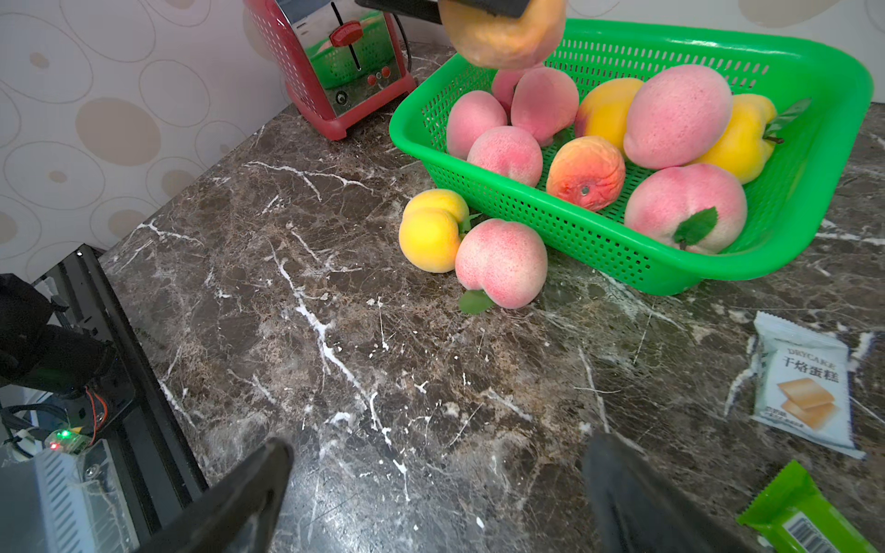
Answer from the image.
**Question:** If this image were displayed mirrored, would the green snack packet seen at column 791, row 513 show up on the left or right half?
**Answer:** Left

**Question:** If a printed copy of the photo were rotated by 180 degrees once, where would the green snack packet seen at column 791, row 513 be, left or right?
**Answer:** Left

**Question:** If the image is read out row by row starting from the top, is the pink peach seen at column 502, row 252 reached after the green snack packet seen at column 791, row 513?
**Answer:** No

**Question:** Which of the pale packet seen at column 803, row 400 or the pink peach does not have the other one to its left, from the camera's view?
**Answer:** The pink peach

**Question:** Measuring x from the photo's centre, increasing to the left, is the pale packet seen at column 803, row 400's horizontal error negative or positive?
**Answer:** Negative

